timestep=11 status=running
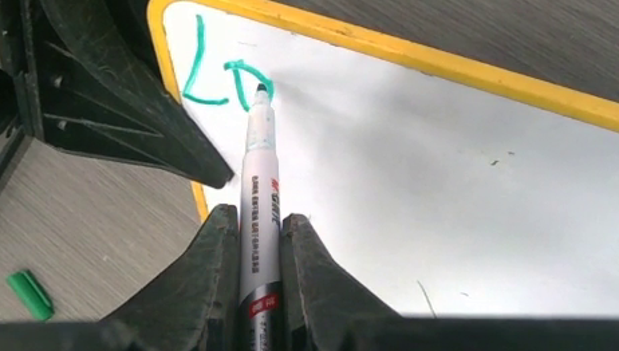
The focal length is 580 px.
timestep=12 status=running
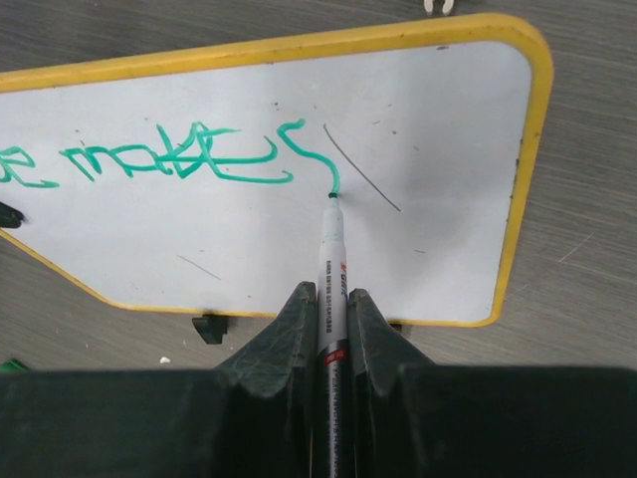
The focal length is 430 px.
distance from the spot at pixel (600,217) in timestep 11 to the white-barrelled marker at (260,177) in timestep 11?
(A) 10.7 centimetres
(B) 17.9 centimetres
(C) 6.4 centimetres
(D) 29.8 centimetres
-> (A)
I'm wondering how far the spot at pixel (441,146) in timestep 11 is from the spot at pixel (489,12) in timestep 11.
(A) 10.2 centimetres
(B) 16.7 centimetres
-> (B)
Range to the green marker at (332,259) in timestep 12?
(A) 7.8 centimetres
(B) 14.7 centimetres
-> (B)
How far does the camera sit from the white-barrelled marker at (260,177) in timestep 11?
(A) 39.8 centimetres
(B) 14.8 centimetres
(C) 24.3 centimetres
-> (B)
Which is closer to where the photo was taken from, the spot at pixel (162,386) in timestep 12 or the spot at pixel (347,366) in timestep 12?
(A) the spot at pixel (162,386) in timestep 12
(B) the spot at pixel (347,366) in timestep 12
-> (A)
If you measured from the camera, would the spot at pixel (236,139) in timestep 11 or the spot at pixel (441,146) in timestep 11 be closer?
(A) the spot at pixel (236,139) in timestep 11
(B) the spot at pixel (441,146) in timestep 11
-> (B)
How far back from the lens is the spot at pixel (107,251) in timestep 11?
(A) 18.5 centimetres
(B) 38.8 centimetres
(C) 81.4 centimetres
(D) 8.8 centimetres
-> (B)
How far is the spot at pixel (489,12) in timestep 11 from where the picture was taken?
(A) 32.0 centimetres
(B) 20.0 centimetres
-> (A)
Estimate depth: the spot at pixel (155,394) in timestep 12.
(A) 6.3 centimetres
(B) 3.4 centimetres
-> (B)
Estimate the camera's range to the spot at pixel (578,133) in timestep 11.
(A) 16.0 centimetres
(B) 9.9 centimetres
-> (A)
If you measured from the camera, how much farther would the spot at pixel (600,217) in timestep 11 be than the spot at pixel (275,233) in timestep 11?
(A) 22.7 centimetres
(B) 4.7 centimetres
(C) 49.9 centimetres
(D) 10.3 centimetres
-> (B)
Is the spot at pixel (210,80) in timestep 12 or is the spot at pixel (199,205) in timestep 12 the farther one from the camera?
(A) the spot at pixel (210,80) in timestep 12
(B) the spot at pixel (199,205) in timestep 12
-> (B)
